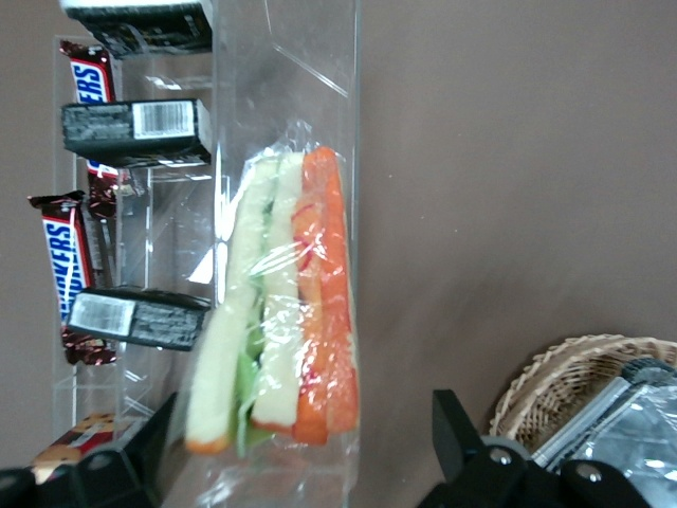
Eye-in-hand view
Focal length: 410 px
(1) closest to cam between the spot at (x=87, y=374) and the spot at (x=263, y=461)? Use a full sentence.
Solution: Of the spot at (x=87, y=374) and the spot at (x=263, y=461), nearest the camera position is the spot at (x=263, y=461).
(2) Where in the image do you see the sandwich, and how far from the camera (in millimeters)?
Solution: (x=284, y=307), 143 mm
